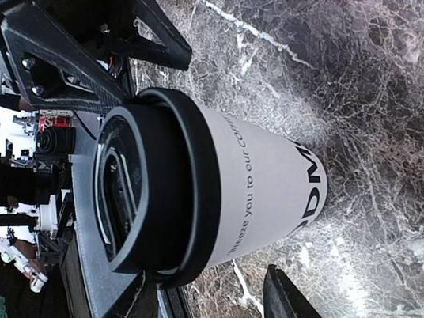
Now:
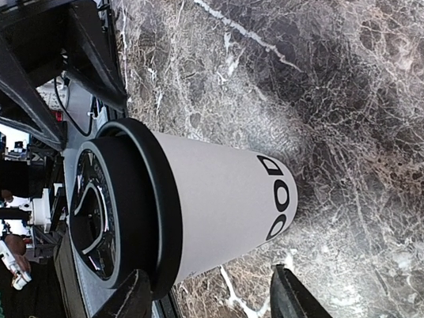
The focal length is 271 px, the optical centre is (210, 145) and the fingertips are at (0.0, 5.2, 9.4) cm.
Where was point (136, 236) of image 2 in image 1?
[165, 219]
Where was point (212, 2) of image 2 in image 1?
[224, 6]
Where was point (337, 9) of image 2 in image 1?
[346, 8]
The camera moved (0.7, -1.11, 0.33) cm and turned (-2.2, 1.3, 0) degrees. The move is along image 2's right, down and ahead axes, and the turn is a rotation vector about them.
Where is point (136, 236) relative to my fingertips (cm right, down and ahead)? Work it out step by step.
Same point in image 1: (165, 219)
Lens distortion: too large to triangulate
Estimated depth ≈ 9.1 cm
Right of the camera ≈ -2.6 cm
Down from the camera ≈ 3.3 cm
From the fingertips = (right, down, depth) - fingertips = (-2.6, 3.3, 9.1) - (0.0, 5.2, 9.4) = (-2.6, -1.9, -0.3) cm
Between the fingers? no
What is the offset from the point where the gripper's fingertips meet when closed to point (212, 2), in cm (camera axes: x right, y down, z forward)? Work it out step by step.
Same point in image 1: (224, 6)
Lens distortion: too large to triangulate
Estimated depth ≈ 25.2 cm
Right of the camera ≈ 0.2 cm
Down from the camera ≈ -14.6 cm
From the fingertips = (right, down, depth) - fingertips = (0.2, -14.6, 25.2) - (0.0, 5.2, 9.4) = (0.2, -19.8, 15.8) cm
Between the fingers? no
